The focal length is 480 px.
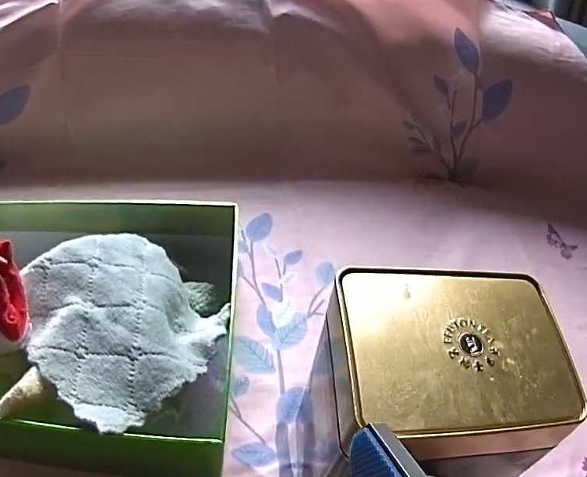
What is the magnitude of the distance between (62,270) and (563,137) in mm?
629

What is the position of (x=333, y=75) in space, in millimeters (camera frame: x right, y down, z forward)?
(53, -188, 544)

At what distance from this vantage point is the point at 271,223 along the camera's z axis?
19.09 inches

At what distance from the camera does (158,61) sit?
1.682ft

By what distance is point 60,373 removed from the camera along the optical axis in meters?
0.24

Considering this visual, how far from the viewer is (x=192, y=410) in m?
0.28

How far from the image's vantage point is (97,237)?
31.8 cm

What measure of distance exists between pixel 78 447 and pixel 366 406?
0.17m

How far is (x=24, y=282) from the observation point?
28.8 cm

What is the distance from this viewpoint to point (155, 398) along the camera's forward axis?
250 mm

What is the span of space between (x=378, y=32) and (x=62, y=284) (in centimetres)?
45.9

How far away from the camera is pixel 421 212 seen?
0.53 metres

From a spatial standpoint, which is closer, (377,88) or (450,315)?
(450,315)

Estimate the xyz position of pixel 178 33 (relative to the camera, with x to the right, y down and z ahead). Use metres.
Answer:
(-0.119, -0.237, 0.509)

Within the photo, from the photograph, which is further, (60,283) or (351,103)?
(351,103)

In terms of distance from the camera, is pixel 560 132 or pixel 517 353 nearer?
pixel 517 353

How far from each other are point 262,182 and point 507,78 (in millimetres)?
342
